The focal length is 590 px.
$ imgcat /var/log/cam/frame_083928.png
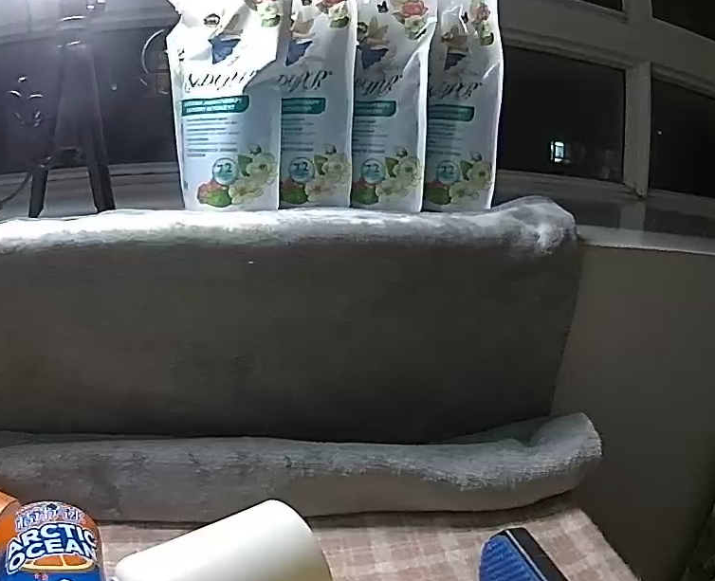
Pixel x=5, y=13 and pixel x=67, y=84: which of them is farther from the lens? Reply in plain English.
Looking at pixel x=5, y=13 and pixel x=67, y=84, the one further back is pixel x=5, y=13.
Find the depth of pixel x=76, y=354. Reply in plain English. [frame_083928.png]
The distance from the camera to pixel x=76, y=354 is 14.3 inches.
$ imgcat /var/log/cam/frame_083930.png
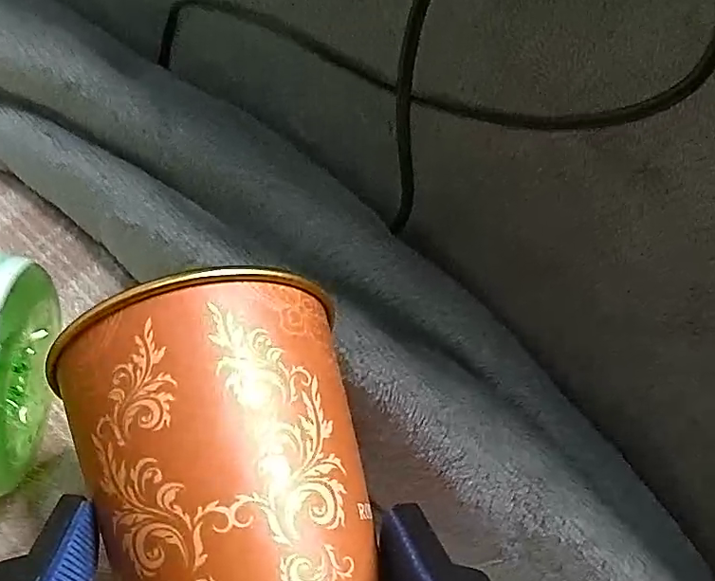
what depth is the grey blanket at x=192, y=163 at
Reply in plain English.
The range from the camera to the grey blanket at x=192, y=163 is 6.8 inches.
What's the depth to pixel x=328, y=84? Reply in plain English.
The camera sees pixel x=328, y=84 at a depth of 6.1 inches.
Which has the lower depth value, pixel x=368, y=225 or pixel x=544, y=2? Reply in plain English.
Of pixel x=368, y=225 and pixel x=544, y=2, the lower depth value goes to pixel x=544, y=2.
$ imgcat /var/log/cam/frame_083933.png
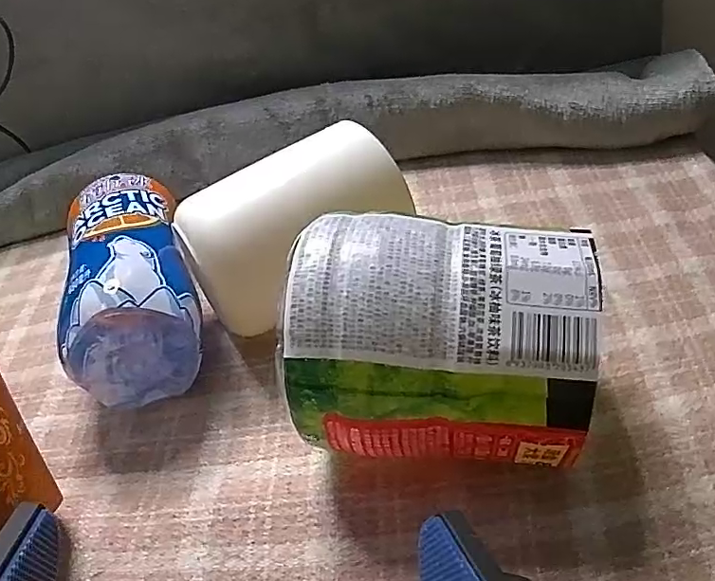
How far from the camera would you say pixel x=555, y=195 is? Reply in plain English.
Pixel x=555, y=195 lies at roughly 12.6 inches from the camera.
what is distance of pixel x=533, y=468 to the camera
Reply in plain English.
The distance from the camera to pixel x=533, y=468 is 7.8 inches.
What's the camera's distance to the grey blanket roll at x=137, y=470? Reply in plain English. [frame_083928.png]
Relative to the camera, the grey blanket roll at x=137, y=470 sits at a depth of 13.8 inches.
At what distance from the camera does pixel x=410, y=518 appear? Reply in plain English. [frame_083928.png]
Relative to the camera, pixel x=410, y=518 sits at a depth of 15.1 inches.
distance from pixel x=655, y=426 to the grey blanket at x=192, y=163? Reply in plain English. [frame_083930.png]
The distance of pixel x=655, y=426 from the grey blanket at x=192, y=163 is about 6.2 inches.
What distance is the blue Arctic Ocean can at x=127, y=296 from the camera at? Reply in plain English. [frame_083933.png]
Measured from the camera, the blue Arctic Ocean can at x=127, y=296 is 8.4 inches away.
